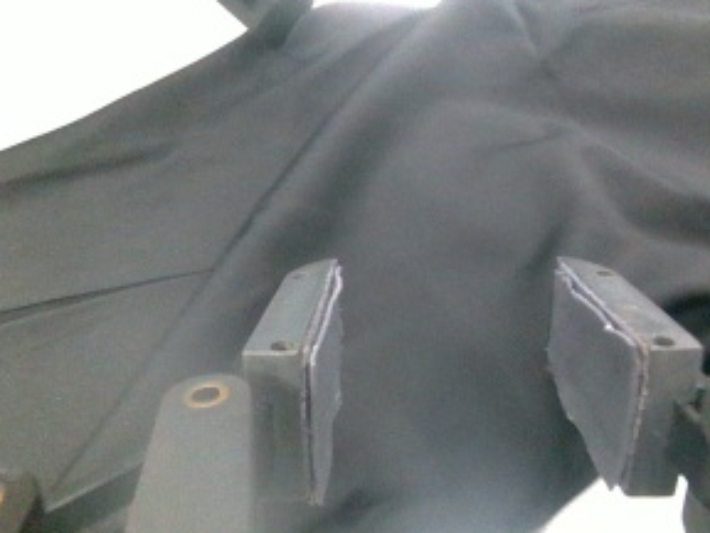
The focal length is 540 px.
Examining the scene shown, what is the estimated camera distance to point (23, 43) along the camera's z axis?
252 millimetres

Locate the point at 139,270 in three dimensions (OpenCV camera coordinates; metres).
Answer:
(-0.065, 0.001, 0.168)

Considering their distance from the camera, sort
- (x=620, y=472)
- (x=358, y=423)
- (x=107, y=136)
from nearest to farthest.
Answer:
(x=620, y=472) < (x=358, y=423) < (x=107, y=136)

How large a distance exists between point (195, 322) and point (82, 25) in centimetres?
18.0

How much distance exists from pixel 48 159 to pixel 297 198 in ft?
0.310

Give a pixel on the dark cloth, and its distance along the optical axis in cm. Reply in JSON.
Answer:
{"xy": [494, 132], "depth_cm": 17.2}

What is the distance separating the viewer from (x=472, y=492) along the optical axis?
0.343 feet

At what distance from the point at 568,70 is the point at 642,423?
5.87 inches

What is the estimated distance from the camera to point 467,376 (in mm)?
123

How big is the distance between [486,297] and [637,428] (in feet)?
0.236

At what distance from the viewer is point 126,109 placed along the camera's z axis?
0.666 ft

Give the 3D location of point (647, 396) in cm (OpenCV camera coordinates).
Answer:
(3.7, 1.6, 6.5)

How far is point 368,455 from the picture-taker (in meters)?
0.115

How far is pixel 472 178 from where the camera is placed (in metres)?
0.163

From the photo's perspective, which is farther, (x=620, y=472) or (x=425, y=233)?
(x=425, y=233)

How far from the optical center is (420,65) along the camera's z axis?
0.189 metres

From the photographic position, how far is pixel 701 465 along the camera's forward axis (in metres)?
0.061

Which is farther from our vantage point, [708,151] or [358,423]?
[708,151]
